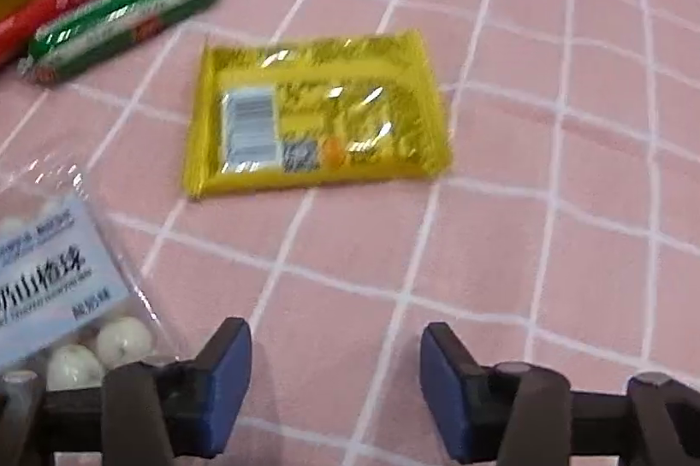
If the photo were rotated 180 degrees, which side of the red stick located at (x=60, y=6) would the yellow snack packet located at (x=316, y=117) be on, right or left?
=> Left
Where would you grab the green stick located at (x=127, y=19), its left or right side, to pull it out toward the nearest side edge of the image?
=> Left
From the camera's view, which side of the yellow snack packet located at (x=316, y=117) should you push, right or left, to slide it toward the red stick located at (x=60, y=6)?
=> Right
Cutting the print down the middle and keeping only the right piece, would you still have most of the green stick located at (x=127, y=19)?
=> No
